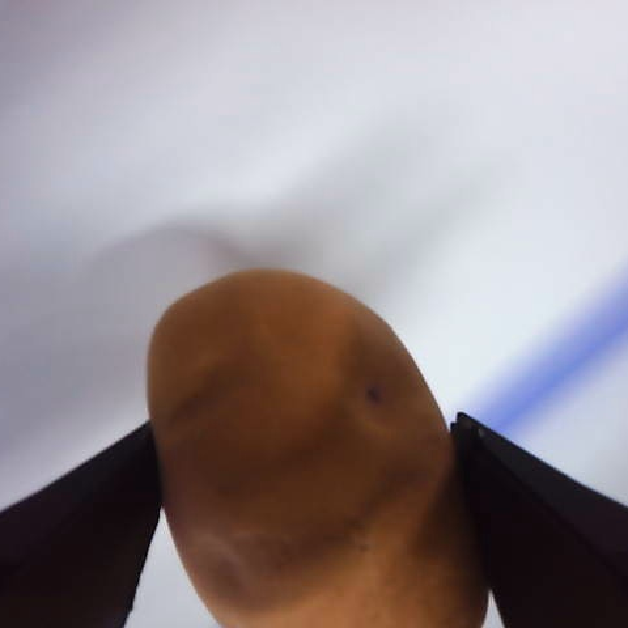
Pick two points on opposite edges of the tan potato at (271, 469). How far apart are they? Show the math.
Actual span ≈ 5.3 cm
Opposite edges: (163, 495), (445, 428)
Span in the image = √((445 - 163)² + (495 - 428)²) = 290 px
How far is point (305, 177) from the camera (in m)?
0.16
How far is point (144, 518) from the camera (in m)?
0.11
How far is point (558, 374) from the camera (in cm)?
20.8
